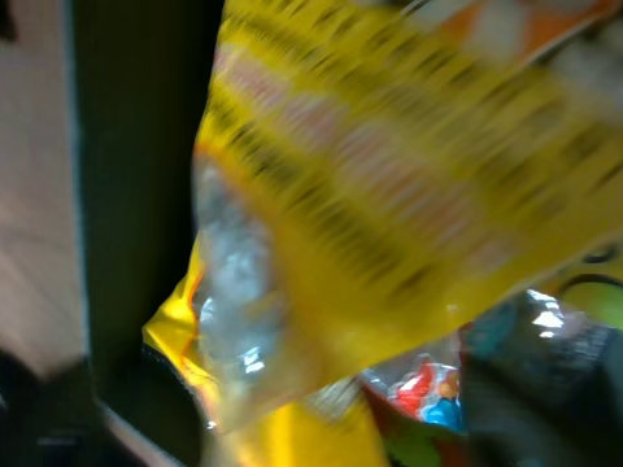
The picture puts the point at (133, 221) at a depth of 11.7 centimetres.
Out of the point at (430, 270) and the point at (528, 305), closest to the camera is the point at (430, 270).
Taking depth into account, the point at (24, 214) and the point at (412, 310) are 28.5 centimetres apart.
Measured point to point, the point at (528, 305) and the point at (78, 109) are 13.2 centimetres apart.
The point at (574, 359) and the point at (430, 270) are 9.3 centimetres apart.
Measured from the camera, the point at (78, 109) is 8.6 centimetres away.
